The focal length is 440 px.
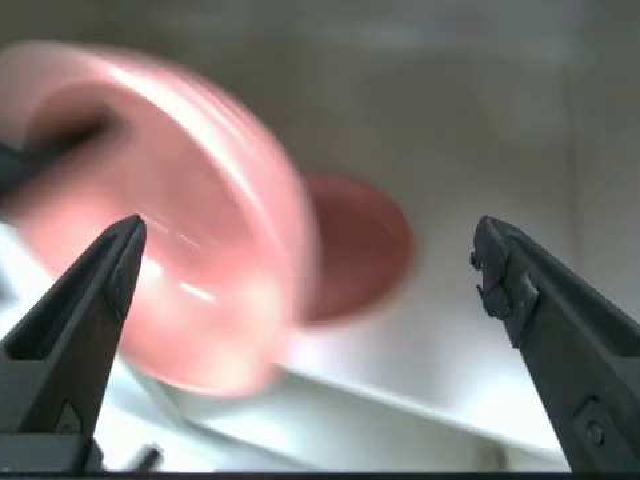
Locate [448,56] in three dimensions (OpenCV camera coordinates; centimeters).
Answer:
(15.2, -22.0, 52.9)

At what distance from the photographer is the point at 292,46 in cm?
56.3

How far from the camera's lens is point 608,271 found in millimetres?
346

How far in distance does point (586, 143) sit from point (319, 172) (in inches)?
9.56

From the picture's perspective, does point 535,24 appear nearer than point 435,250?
No

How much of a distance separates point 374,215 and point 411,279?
0.233 feet

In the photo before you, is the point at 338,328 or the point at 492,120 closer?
the point at 338,328

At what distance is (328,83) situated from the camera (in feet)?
1.69

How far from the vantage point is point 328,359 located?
314 millimetres

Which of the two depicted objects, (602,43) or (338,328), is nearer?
(338,328)

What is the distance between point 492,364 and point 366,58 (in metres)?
0.39

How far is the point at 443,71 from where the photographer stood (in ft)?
1.68

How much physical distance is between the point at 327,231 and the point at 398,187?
0.08 metres

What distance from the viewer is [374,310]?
0.34 metres

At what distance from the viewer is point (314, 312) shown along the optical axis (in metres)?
0.33

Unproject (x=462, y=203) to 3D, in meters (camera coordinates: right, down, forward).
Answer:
(0.124, -0.033, 0.396)

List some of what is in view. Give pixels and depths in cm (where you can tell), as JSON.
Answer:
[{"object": "pink bowl", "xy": [166, 288]}, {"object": "red bowl", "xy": [363, 251], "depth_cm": 36.7}]

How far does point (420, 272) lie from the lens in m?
0.36
